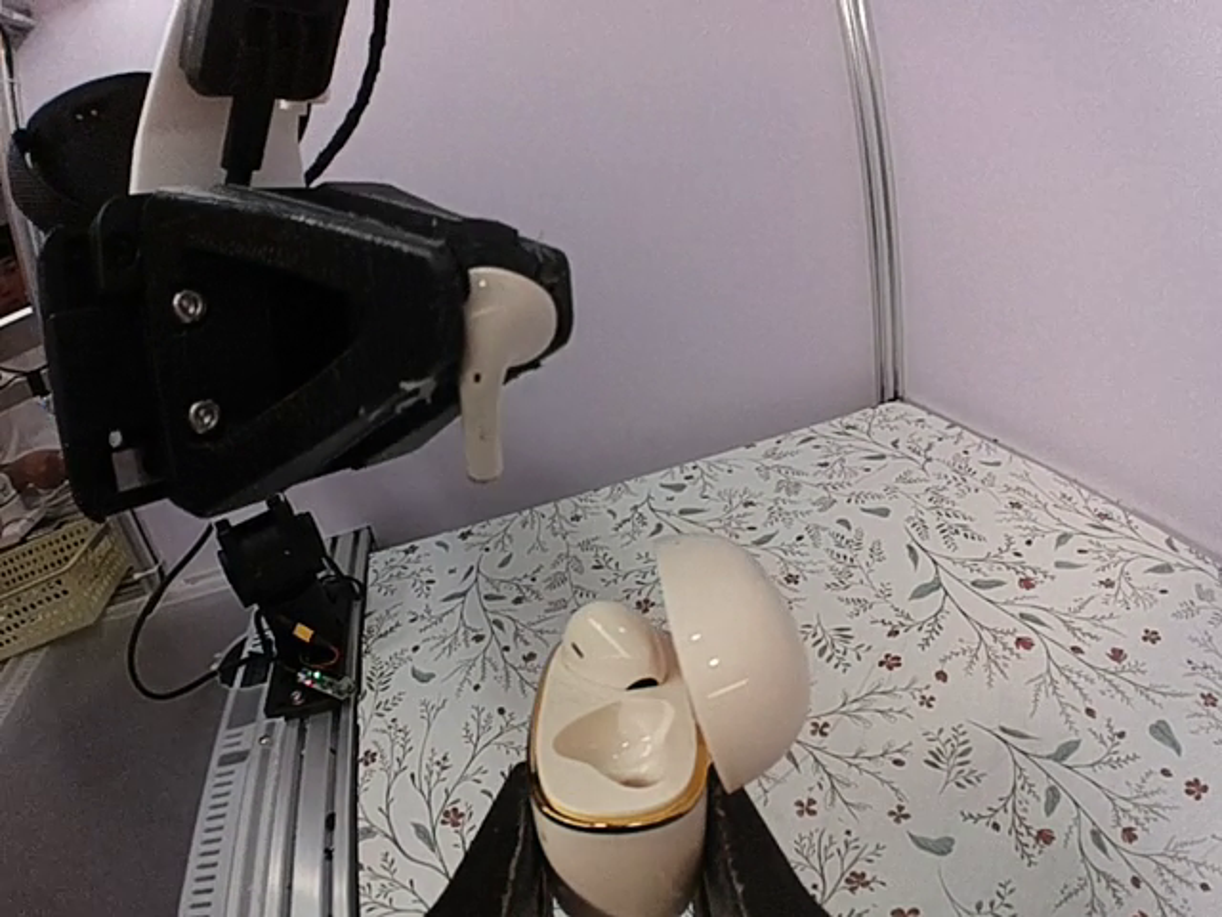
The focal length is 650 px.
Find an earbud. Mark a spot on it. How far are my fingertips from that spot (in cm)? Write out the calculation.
Where the fingertips would meet: pixel (621, 788), depth ≈ 9.3 cm
Earbud: pixel (613, 648), depth ≈ 8.9 cm
Forward = object depth - fingertip depth = 8.9 - 9.3 = -0.4 cm
Right of the fingertips ≈ -0.1 cm
Down from the fingertips ≈ -2.5 cm
Total distance = √(forward² + right² + down²) = √((-0.4)² + (-0.1)² + (-2.5)²) = 2.5 cm
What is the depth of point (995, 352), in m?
0.663
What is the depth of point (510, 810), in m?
0.080
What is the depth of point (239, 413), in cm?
11.0
